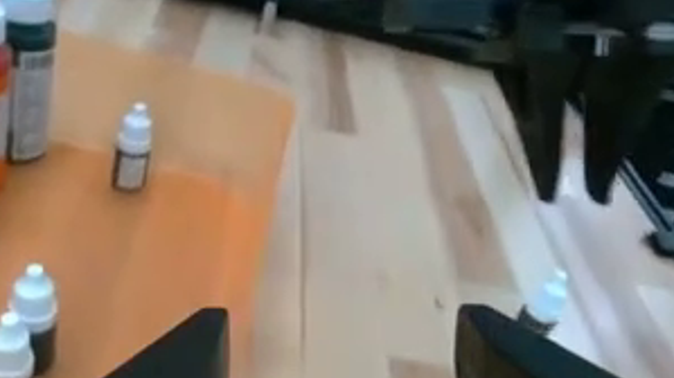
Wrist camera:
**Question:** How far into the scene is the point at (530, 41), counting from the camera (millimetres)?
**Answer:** Around 326 mm

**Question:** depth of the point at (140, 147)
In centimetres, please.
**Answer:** Around 39.8 cm

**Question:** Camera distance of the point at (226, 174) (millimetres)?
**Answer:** Around 442 mm

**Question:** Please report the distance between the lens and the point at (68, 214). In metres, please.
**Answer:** Around 0.379 m

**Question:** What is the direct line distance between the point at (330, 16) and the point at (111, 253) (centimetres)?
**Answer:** Around 43.4 cm

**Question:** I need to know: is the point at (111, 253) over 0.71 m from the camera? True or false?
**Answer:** False

